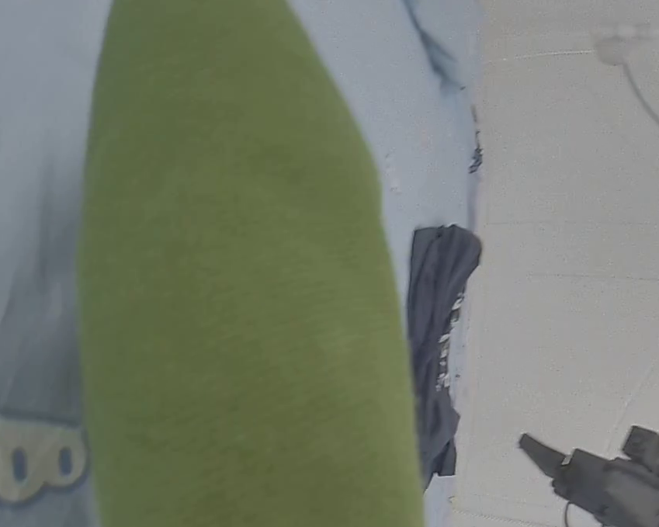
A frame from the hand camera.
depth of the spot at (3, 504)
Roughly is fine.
About 94 mm
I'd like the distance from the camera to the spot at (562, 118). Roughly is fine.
About 997 mm
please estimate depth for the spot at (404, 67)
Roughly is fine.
About 550 mm
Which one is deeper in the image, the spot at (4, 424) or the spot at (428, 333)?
The spot at (428, 333)
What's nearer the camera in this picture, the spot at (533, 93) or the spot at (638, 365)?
The spot at (638, 365)
